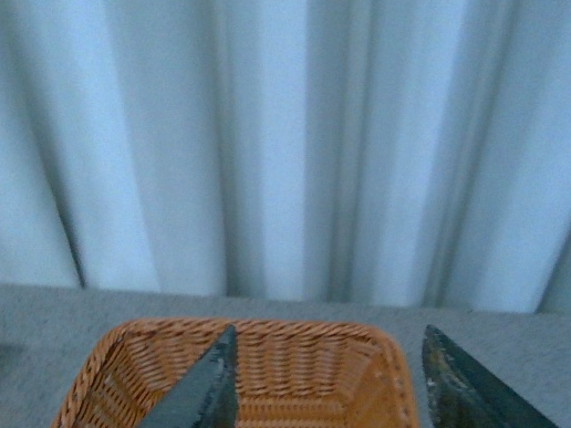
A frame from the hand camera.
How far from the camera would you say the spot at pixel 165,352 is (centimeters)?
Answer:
Approximately 37 cm
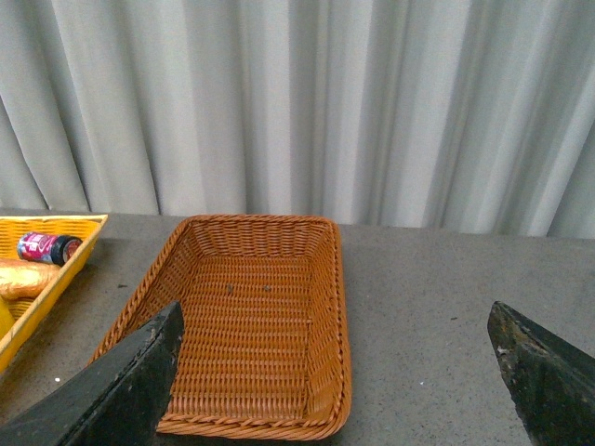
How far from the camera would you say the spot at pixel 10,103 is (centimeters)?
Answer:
Approximately 60 cm
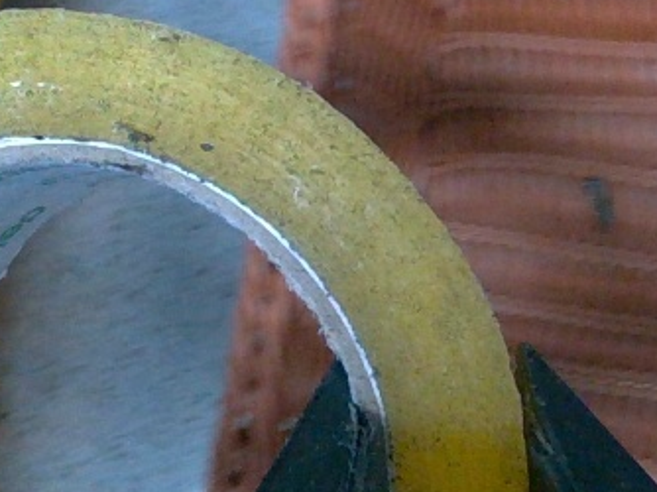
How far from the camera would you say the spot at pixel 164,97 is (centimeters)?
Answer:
Approximately 9 cm
